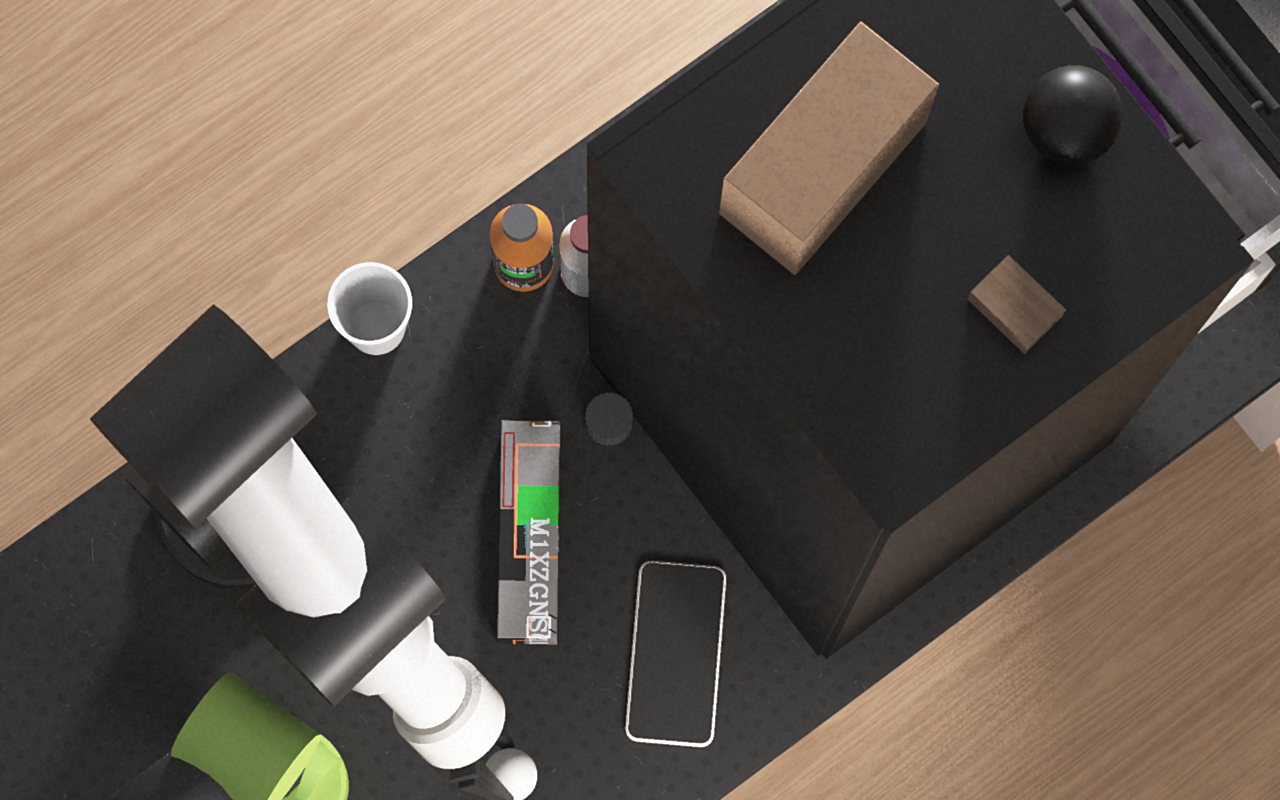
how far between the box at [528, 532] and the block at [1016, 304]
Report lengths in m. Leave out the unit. 0.71
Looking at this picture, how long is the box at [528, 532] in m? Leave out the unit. 0.19
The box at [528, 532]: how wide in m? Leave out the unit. 0.05
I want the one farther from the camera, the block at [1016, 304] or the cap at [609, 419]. cap
